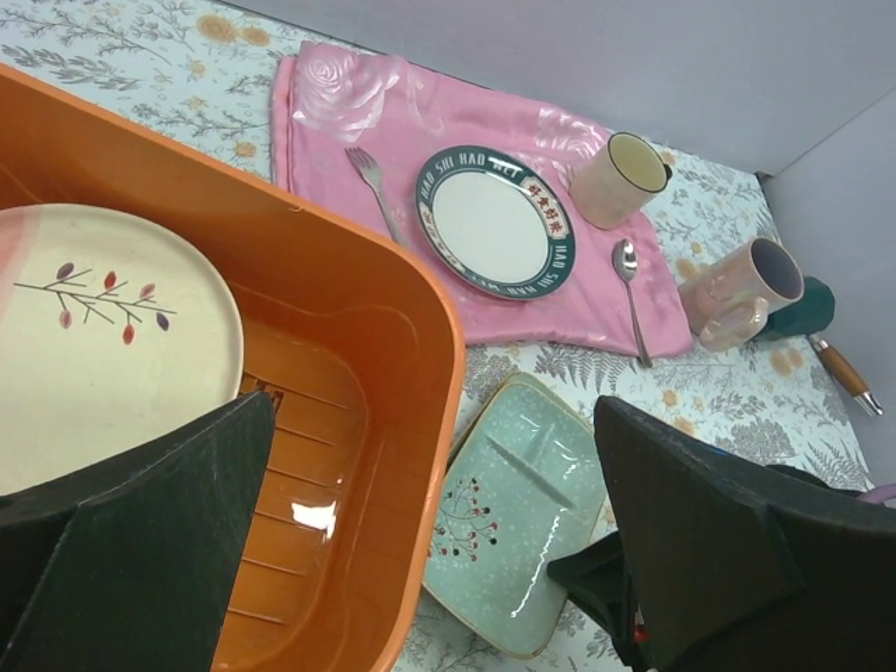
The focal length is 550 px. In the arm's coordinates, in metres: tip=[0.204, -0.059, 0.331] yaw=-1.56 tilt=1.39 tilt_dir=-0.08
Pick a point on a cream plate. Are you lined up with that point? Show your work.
Cream plate: pixel (122, 329)
Where the gripper would land, going straight down: (260, 542)
Offset right in the image ≈ -0.110 m
Offset up in the image ≈ 0.106 m
Image right, in the arm's axes = (cos(yaw), sin(yaw)) = (cos(-1.56), sin(-1.56)) = (0.011, -1.000)
Image up, in the arm's axes = (-sin(yaw), cos(yaw)) = (1.000, 0.011)
Move = offset right × image right + offset up × image up = -0.110 × (0.011, -1.000) + 0.106 × (1.000, 0.011) = (0.105, 0.111) m
Goal = tip + move = (0.204, -0.059) + (0.105, 0.111) = (0.309, 0.052) m
Length of the move = √(0.105² + 0.111²) = 0.153 m
Lined up (within 0.02 m)? 0.153 ≥ 0.02, so no
